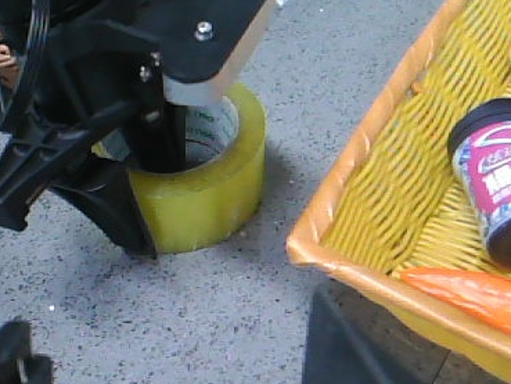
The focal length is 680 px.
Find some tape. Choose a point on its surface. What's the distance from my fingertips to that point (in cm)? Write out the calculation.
Where the fingertips would meet: at (176, 365), depth ≈ 11.7 cm
Tape: at (195, 207), depth ≈ 35.4 cm
Forward = object depth - fingertip depth = 35.4 - 11.7 = 23.7 cm
Right of the fingertips ≈ 1.6 cm
Down from the fingertips ≈ -1.7 cm
Distance = √(forward² + right² + down²) = √(23.7² + 1.6² + (-1.7)²) = 23.8 cm
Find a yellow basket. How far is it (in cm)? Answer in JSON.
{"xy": [389, 211], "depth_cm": 34.6}
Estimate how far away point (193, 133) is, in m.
0.421
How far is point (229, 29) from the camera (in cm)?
26.1
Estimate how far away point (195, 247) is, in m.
0.378
